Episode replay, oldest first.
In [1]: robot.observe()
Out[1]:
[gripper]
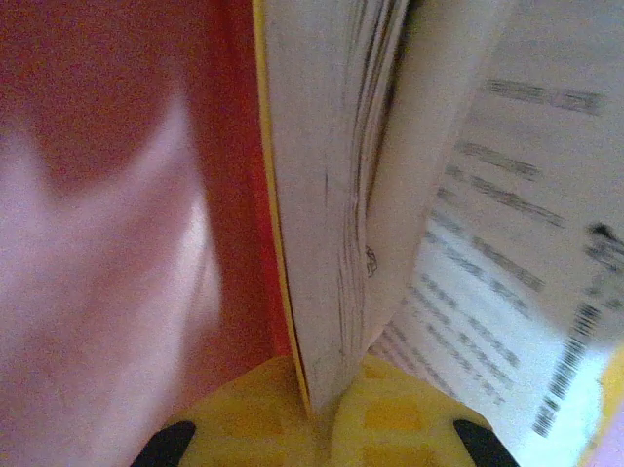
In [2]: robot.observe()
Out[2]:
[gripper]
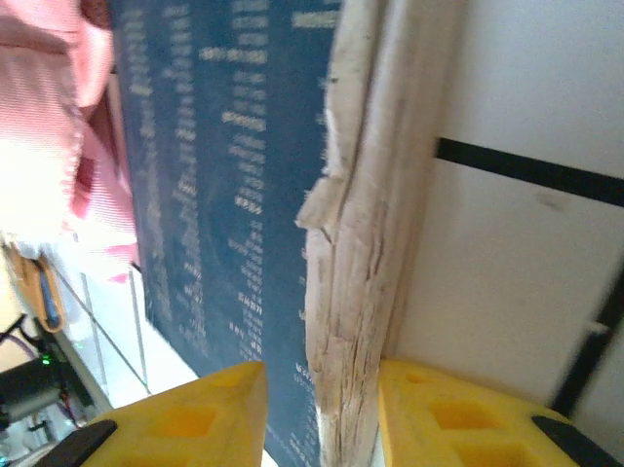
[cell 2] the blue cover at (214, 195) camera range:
12.0 cm.
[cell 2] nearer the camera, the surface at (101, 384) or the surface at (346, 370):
The surface at (346, 370).
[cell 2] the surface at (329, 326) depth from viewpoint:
8.8 cm.
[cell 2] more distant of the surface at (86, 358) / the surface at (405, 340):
The surface at (86, 358).
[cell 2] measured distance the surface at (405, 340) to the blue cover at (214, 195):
7.0 cm.
